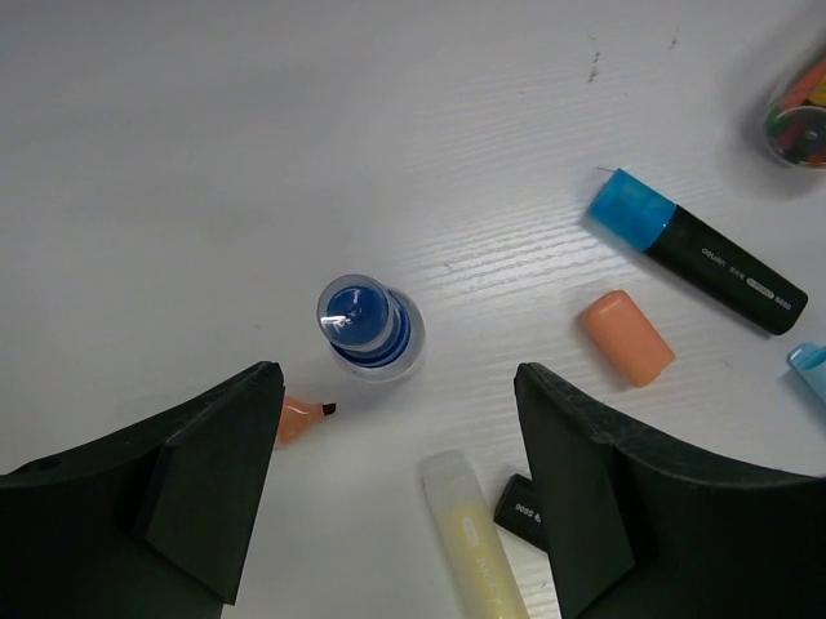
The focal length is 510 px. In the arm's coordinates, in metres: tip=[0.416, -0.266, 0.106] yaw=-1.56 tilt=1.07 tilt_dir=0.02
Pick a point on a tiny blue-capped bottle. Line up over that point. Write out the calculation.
Tiny blue-capped bottle: at (371, 323)
Going straight down, the gripper lands at: (396, 371)
Error right in the picture ≈ -0.004 m
Error up in the picture ≈ 0.009 m
Picture right, in the arm's axes = (cos(yaw), sin(yaw)) = (cos(-1.56), sin(-1.56)) = (0.011, -1.000)
Picture up, in the arm's axes = (-sin(yaw), cos(yaw)) = (1.000, 0.011)
Move = error right × picture right + error up × picture up = -0.004 × (0.011, -1.000) + 0.009 × (1.000, 0.011) = (0.009, 0.004) m
Target = tip + move = (0.416, -0.266) + (0.009, 0.004) = (0.425, -0.262) m
Length of the move = √(0.009² + 0.004²) = 0.010 m
Lined up before the move (within 0.02 m)? 0.010 < 0.02, so yes
